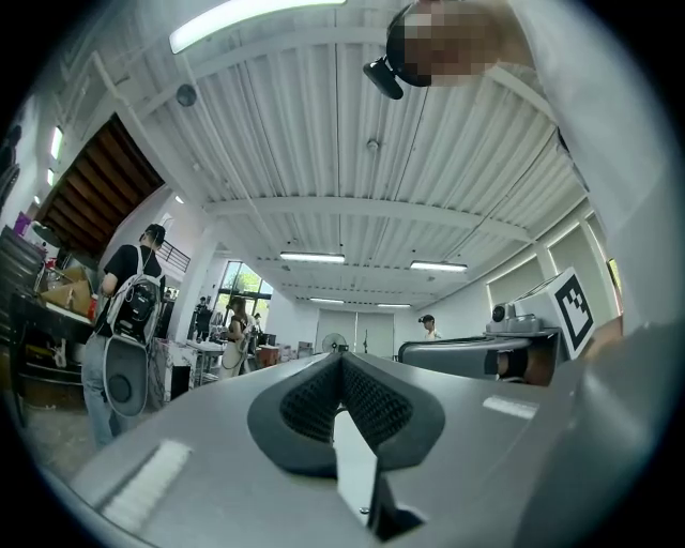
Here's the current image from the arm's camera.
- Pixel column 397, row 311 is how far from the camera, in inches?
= 188.3
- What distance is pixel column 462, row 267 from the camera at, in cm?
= 267.0
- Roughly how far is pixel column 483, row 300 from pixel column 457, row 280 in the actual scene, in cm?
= 87.0
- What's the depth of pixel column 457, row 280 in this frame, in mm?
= 3595
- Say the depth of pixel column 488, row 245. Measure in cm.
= 248.8
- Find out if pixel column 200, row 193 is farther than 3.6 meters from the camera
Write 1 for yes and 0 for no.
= 0
